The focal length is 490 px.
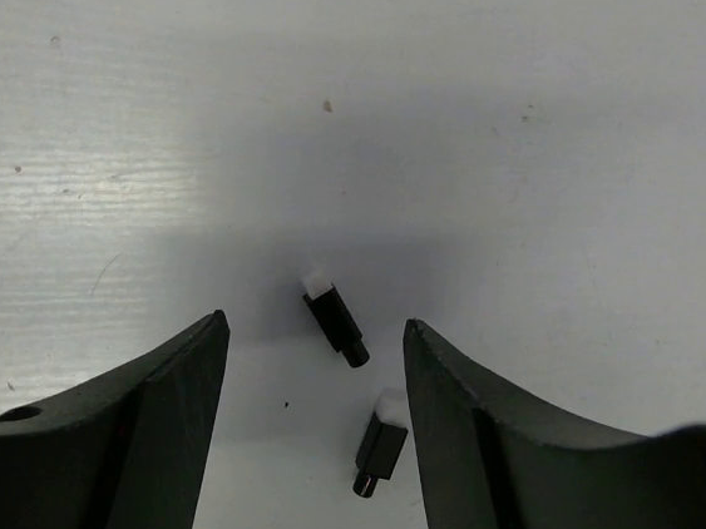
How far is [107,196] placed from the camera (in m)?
0.17

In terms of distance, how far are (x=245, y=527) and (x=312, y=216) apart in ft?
0.42

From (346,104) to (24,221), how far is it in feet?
0.39

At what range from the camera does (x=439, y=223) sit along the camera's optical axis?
19.6 cm

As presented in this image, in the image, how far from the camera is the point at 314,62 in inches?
6.89

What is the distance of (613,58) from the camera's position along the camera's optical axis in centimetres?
20.3

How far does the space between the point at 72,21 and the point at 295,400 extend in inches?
6.06

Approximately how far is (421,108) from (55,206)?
0.14 meters

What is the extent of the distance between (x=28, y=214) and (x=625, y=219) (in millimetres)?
235

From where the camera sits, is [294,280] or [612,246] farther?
[612,246]

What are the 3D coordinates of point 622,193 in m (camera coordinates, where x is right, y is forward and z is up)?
(0.116, 0.214, 0.030)

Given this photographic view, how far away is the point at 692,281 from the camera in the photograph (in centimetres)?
23.1

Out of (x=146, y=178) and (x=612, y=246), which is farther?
(x=612, y=246)

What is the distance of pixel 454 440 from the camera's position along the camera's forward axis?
3.36 inches

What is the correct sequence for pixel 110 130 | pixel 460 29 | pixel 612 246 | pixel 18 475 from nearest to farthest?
1. pixel 18 475
2. pixel 110 130
3. pixel 460 29
4. pixel 612 246

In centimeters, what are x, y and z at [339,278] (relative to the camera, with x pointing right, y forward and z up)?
(-0.5, 19.0, -0.6)

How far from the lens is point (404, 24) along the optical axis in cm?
18.1

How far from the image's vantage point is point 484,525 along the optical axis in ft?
0.23

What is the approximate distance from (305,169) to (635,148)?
0.14m

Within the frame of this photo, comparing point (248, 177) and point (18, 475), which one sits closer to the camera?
point (18, 475)

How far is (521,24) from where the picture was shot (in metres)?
0.19

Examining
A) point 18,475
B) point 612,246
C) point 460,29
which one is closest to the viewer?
point 18,475

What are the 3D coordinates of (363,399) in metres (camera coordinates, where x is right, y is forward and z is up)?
(0.004, 0.200, -0.055)
